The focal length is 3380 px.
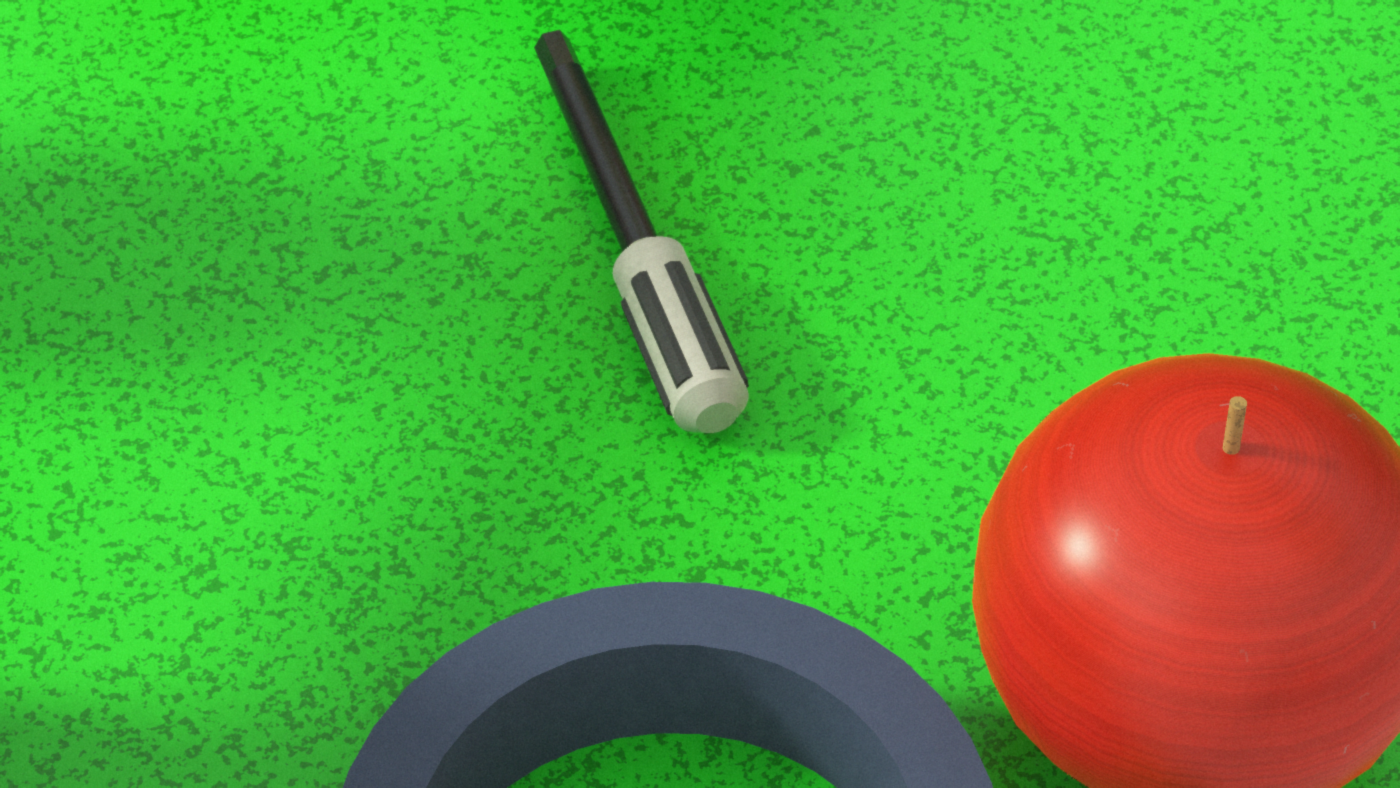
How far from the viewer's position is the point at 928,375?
1.949ft

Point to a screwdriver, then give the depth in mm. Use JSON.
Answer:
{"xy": [650, 268], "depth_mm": 593}

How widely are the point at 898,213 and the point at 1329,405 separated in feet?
0.432

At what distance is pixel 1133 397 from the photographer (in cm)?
50.7

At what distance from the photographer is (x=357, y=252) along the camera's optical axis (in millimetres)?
616

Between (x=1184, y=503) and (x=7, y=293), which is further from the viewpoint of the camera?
(x=7, y=293)

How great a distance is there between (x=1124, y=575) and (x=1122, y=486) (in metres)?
0.014

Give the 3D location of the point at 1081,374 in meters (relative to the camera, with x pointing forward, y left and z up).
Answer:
(0.594, -0.067, 0.003)

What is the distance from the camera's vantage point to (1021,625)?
50.2 cm

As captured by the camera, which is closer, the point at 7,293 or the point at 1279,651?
the point at 1279,651

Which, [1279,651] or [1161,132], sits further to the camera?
[1161,132]

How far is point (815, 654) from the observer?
1.723ft

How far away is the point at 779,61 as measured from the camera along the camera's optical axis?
25.47 inches

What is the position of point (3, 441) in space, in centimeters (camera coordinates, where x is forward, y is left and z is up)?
(58.8, 12.1, -0.8)

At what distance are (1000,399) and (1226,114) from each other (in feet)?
0.275

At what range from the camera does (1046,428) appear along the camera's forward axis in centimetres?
51.4

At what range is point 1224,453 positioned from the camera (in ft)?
1.623

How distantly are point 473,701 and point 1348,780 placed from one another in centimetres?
13.4
